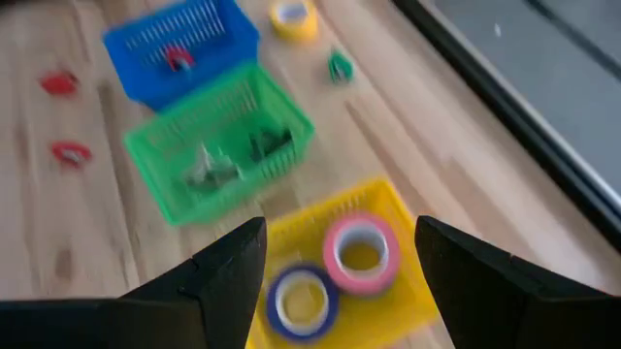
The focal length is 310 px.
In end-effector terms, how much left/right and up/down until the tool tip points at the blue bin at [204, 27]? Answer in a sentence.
Lining up the fingers on the blue bin at [204, 27] means moving them 0.157 m left and 0.095 m up.
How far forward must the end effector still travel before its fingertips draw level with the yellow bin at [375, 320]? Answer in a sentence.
The yellow bin at [375, 320] lies ahead of the gripper tips, along the gripper axis, by 0.112 m.
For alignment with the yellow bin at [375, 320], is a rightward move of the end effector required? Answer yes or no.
yes
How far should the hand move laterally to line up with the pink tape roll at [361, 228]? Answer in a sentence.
The off-center distance of the pink tape roll from the gripper centerline is 0.027 m right.
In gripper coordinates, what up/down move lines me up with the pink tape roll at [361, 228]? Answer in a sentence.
For the arm to point straight at the pink tape roll at [361, 228], its up/down shift in gripper coordinates is 0.074 m down.
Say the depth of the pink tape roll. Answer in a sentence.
The depth of the pink tape roll is 0.256 m.
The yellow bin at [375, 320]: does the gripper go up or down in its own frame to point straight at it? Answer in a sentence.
For pointing at the yellow bin at [375, 320], the required vertical shift in the end effector's frame is down.
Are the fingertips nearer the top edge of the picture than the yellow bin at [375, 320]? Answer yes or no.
Yes.
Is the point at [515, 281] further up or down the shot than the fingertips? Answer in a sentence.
The point at [515, 281] is further down in the shot.
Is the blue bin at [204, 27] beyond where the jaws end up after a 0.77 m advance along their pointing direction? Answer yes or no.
no
